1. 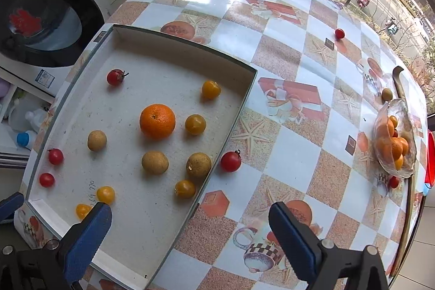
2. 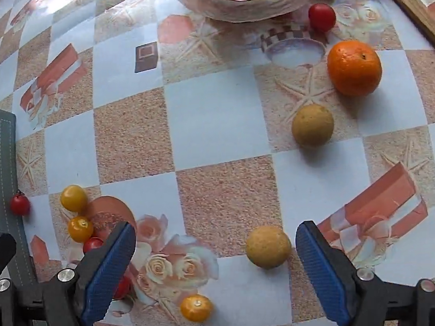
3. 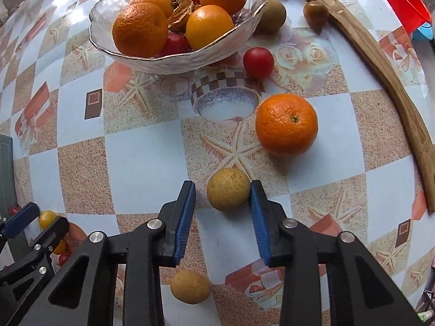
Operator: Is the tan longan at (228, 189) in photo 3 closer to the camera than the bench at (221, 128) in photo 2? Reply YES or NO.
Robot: YES
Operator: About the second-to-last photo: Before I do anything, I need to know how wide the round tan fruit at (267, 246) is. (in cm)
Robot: 2.6cm
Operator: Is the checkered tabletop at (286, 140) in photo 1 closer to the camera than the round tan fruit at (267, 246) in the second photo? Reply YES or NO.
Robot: NO
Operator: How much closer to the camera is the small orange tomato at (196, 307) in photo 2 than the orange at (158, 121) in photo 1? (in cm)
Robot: 4.3cm
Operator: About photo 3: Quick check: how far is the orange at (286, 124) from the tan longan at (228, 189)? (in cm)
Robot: 4.8cm
